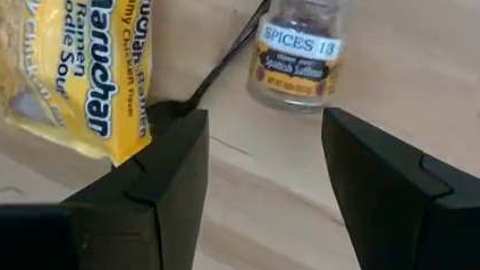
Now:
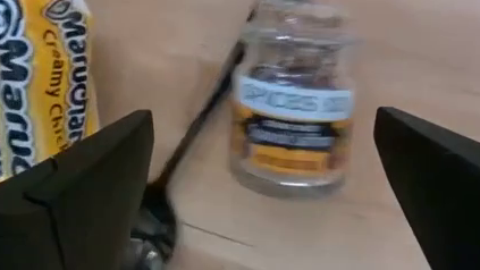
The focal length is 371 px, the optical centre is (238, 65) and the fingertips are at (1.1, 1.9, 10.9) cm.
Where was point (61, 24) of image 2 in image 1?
out of view
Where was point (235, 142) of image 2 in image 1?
[254, 68]
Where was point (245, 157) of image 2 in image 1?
[260, 80]
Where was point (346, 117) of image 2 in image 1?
[335, 58]
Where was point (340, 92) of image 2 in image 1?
[333, 40]
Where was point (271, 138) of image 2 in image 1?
[280, 67]
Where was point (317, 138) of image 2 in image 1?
[312, 71]
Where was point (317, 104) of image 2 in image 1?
[315, 46]
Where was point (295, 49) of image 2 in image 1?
[306, 6]
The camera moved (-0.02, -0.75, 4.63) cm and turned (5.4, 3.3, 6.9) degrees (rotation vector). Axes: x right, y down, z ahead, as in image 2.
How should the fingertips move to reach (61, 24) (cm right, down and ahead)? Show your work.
Same point in image 1: out of view, so can't triangulate
Depth by eye: about 13.0 cm
Right of the camera = (x - centre x) * depth / focal length = (61 - 238) * 13.0 / 371 = -6.2 cm
Down from the camera = (y - centre y) * depth / focal length = (24 - 65) * 13.0 / 371 = -1.4 cm
From the fingertips = (right, down, depth) - fingertips = (-6.2, -1.4, 13.0) - (1.1, 1.9, 10.9) = (-7.3, -3.3, 2.1) cm
Between the fingers? no
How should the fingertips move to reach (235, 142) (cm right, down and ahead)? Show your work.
Same point in image 1: (254, 68)
Lens distortion: small
With the camera's turn undone = (254, 68) rotated by (-5.4, -3.3, -6.9) degrees = (235, 102)
Disparity in y = 102 - 142 = -40 px
Pixels from centre = 102 - 65 = 37 px
Depth = (focal length * move down - pixels from centre * move ahead) / disparity = (371 * (-0.75) - 37 * 4.63) / (-40) = (-278.25 - 171.31) / (-40) = -449.56 / (-40) = 11.2 cm
Right of the camera = (x - centre x) * depth / focal length = (235 - 238) * 11.2 / 371 = -0.1 cm
Down from the camera = (y - centre y) * depth / focal length = (142 - 65) * 11.2 / 371 = 2.3 cm
From the fingertips = (right, down, depth) - fingertips = (-0.1, 2.3, 11.2) - (1.1, 1.9, 10.9) = (-1.2, 0.4, 0.3) cm
Between the fingers? yes
